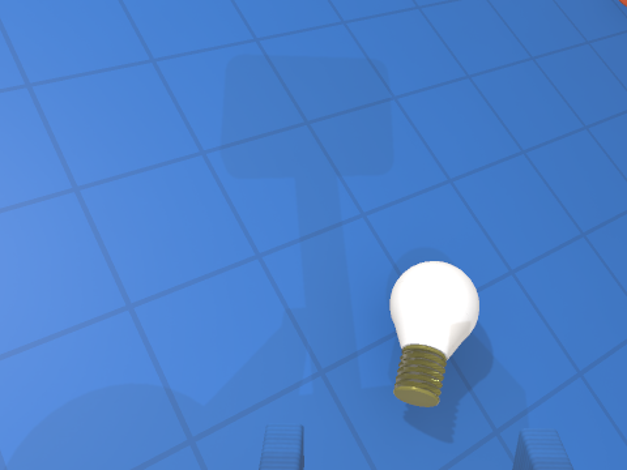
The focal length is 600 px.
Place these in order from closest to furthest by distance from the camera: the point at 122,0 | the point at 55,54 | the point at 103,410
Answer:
the point at 103,410, the point at 55,54, the point at 122,0

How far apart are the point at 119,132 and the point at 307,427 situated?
0.453 ft

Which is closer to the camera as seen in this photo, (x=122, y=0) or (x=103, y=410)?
(x=103, y=410)

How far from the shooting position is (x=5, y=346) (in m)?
0.198

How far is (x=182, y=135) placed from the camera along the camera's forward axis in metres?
0.253

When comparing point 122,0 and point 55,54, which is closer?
point 55,54

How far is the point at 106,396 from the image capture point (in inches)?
7.83

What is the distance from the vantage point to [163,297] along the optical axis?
21.9 centimetres

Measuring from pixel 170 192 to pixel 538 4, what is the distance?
0.876ft

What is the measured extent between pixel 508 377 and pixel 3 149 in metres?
0.216

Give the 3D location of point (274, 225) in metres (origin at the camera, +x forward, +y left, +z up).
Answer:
(0.245, 0.016, 0.004)

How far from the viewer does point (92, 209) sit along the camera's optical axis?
227mm

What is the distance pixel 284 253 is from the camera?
0.787 ft

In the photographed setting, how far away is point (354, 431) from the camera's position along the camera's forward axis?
0.214 m

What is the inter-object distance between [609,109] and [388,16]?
139 mm

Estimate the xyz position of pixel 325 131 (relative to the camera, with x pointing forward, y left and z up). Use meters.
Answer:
(0.274, -0.006, 0.048)

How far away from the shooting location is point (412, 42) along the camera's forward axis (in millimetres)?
318
